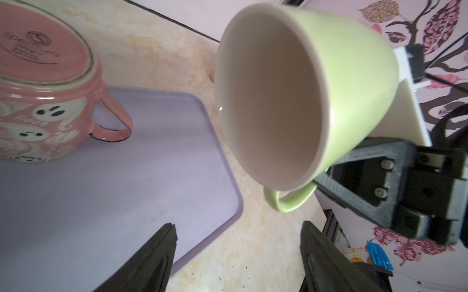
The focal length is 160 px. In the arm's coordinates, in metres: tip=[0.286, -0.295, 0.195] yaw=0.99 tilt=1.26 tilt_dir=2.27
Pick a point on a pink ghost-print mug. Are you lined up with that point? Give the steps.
Pink ghost-print mug: pixel (43, 83)
Spot straight below the gripper: (139, 257)
Gap right in the image ≈ -0.127 m
Gap up in the image ≈ 0.078 m
Image right, in the arm's axes = (cos(yaw), sin(yaw)) = (cos(0.99), sin(0.99)) = (0.549, 0.836)
Image up, in the arm's axes = (-sin(yaw), cos(yaw)) = (-0.836, 0.549)
Move = gap right × image right + gap up × image up = -0.127 × (0.549, 0.836) + 0.078 × (-0.836, 0.549) = (-0.135, -0.063) m
Goal = tip + move = (0.286, -0.295) + (-0.135, -0.063) = (0.151, -0.358) m
Length of the move = √((-0.135)² + (-0.063)²) = 0.149 m
Lined up (within 0.02 m)? 0.149 ≥ 0.02, so no
